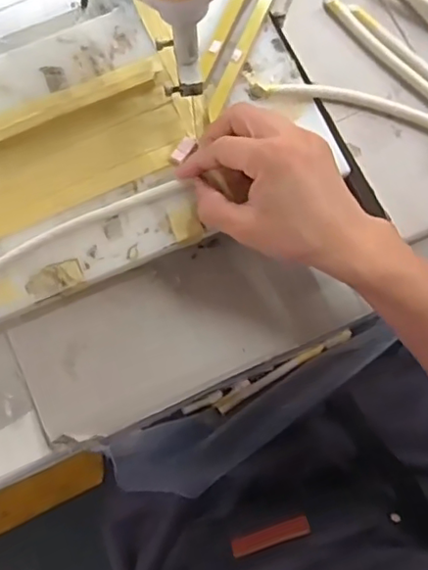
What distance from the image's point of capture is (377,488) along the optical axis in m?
0.555

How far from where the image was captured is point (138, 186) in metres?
0.436

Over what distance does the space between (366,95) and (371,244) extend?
0.408ft

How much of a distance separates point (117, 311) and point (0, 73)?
0.688ft

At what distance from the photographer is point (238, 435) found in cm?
54.0

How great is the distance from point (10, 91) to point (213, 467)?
0.352 meters

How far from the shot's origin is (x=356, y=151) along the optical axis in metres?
0.436

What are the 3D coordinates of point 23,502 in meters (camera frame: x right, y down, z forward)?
(-0.365, 0.413, 1.140)

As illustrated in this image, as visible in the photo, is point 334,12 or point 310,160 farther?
point 334,12

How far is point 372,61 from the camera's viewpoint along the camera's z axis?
1.477ft

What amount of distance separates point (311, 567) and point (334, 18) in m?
0.405

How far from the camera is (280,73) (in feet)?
1.476

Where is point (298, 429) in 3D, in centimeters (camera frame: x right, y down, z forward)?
(9.2, 15.7, 66.3)

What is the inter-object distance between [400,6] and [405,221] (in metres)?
0.172

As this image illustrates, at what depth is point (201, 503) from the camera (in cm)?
62.6

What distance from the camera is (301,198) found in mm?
378

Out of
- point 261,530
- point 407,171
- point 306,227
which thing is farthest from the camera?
point 261,530

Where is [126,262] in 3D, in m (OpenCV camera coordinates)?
(-0.064, -0.017, 0.428)

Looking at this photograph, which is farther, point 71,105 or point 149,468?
point 149,468

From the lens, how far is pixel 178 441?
590 millimetres

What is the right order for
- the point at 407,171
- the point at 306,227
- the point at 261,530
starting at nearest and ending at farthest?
the point at 306,227
the point at 407,171
the point at 261,530

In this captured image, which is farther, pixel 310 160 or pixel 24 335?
pixel 24 335

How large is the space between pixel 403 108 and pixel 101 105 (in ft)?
0.745
